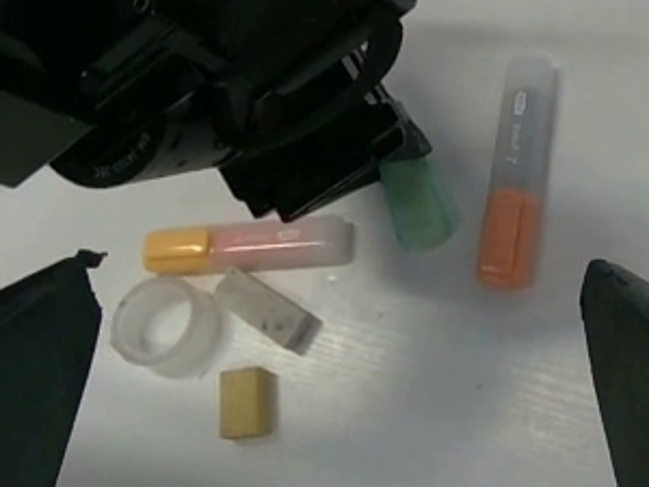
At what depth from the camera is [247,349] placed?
441mm

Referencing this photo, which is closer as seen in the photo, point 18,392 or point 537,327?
point 18,392

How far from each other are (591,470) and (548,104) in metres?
0.169

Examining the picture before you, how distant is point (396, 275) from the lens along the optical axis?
0.418 m

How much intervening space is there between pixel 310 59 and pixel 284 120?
6.4 cm

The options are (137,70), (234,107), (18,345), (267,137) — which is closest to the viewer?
(18,345)

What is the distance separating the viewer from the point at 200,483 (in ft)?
1.411

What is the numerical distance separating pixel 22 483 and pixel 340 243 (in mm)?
313

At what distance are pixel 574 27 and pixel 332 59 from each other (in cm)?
22.4

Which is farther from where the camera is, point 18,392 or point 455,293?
point 455,293

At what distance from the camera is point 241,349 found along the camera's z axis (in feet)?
1.452

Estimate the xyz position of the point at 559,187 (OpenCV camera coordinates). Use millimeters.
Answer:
(111, -27, 396)

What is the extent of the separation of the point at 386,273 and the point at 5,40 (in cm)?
25.2

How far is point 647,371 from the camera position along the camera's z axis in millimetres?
114

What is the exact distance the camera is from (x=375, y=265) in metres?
0.425

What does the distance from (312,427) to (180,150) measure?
0.193 m

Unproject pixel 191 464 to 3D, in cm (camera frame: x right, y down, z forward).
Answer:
(-6.6, 10.9, 43.5)

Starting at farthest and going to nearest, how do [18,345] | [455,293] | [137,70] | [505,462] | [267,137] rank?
[455,293]
[505,462]
[267,137]
[137,70]
[18,345]

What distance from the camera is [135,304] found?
463mm

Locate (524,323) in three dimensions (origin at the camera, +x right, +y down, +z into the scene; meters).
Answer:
(0.091, 0.036, 0.384)

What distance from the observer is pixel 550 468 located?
1.187 feet

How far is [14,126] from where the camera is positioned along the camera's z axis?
219 mm
